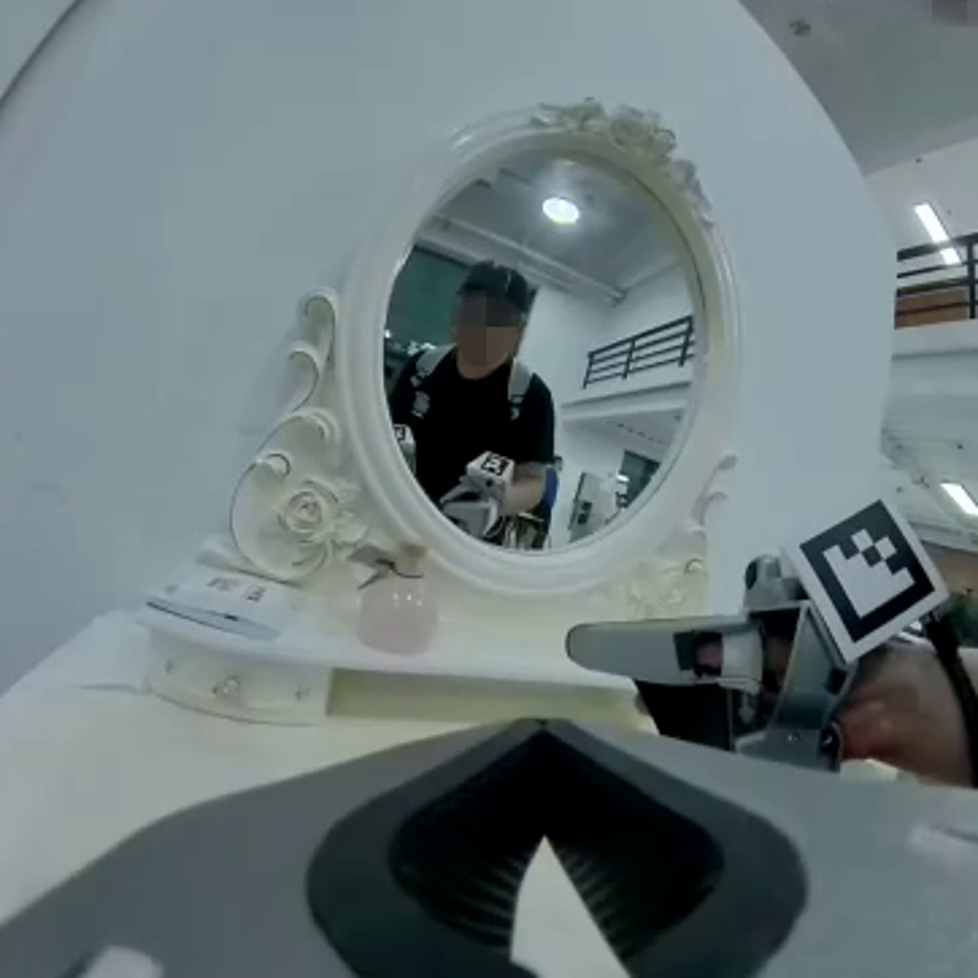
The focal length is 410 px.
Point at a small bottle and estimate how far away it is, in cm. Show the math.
Location: (401, 606)
Opposite edges: (397, 557), (397, 652)
Apparent size = 652 - 557 = 95 px
Physical size ≈ 9.1 cm
Depth = focal length × physical size / apparent size = 410 × 9.1 / 95 = 39.3 cm
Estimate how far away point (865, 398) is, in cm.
80.6
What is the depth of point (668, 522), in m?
0.577
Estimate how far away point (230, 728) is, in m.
0.295
